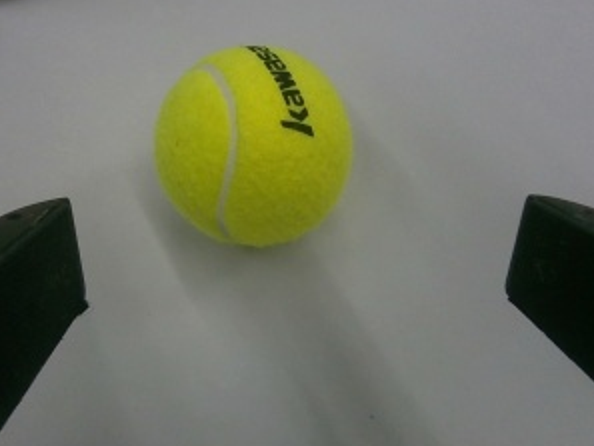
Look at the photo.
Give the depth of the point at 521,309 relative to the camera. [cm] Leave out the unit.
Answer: 9.1
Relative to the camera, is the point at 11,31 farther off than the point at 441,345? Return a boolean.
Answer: true
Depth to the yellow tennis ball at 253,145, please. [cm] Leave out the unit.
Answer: 11.9
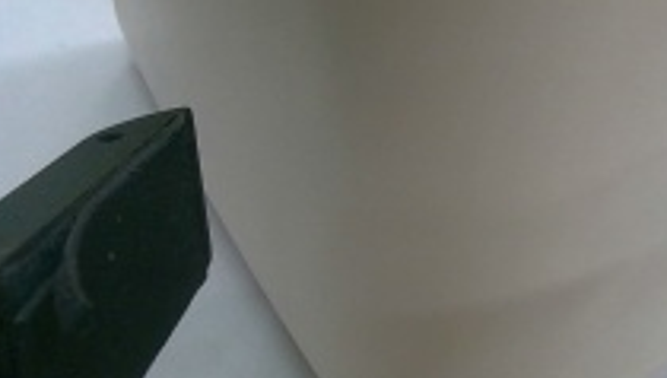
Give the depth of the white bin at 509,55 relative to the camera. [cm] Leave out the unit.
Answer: 8.8
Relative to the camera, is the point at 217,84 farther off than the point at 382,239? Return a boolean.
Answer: true
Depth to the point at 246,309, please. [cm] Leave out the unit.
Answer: 19.8
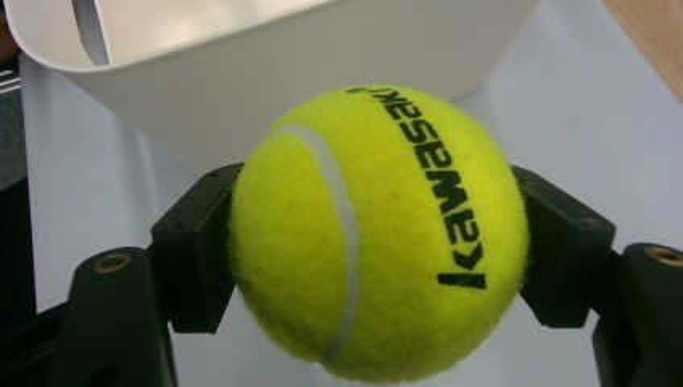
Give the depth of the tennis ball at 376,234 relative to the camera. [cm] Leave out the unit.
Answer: 6.3
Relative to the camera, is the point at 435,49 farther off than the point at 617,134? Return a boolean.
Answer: false
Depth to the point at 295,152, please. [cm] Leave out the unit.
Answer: 7.2
